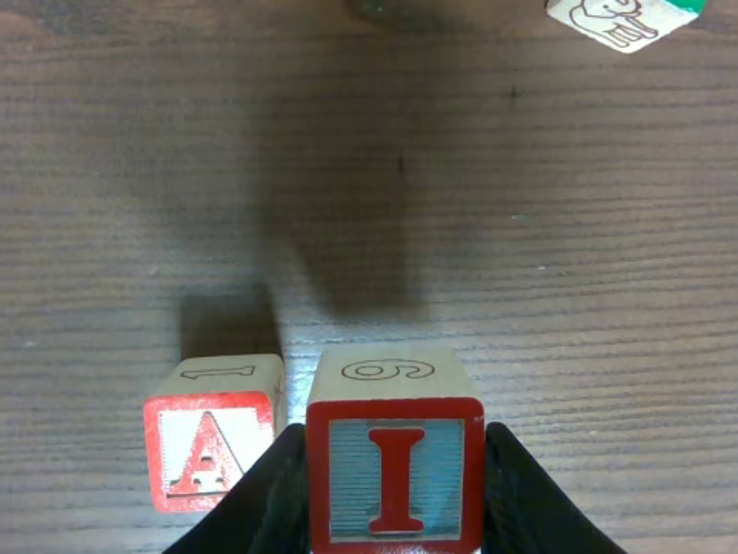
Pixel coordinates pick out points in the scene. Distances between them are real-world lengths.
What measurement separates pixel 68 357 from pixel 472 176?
12.8 cm

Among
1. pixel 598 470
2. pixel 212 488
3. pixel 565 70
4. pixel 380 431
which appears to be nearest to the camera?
pixel 380 431

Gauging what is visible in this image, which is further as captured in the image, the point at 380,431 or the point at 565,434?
the point at 565,434

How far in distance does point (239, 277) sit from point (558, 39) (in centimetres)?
11.5

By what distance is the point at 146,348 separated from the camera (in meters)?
0.147

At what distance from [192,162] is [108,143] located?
0.023 m

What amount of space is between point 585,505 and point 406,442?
0.119 m

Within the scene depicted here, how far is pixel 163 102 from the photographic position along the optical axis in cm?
13.7

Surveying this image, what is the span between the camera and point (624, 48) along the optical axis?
0.140 meters

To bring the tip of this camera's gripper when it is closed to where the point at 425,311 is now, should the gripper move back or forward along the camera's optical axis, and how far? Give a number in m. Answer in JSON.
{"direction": "forward", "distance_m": 0.056}

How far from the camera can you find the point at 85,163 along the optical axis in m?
0.138

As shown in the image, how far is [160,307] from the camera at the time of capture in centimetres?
14.5

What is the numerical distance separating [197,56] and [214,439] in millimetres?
100

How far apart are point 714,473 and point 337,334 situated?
139 millimetres

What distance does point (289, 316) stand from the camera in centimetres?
14.8

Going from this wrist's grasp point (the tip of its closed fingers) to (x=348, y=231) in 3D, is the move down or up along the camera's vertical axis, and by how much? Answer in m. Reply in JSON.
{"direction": "up", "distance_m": 0.047}

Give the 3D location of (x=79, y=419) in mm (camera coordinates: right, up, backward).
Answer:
(-85, -42, -148)

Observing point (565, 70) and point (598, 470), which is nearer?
point (565, 70)

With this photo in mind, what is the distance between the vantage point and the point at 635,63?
0.144 m

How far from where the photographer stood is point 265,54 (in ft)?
0.449

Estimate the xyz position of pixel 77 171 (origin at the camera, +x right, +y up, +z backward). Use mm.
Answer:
(-79, 29, -138)

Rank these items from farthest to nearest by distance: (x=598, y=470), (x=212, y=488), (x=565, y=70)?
(x=598, y=470) → (x=565, y=70) → (x=212, y=488)

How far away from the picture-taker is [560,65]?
5.62 inches

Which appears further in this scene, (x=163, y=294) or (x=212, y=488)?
(x=163, y=294)

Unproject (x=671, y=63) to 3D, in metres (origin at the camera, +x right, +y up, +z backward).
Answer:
(0.090, 0.064, -0.145)

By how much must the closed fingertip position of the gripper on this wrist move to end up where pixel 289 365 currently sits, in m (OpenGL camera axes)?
(-0.026, 0.007, -0.055)

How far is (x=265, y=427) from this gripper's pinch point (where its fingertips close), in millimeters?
38
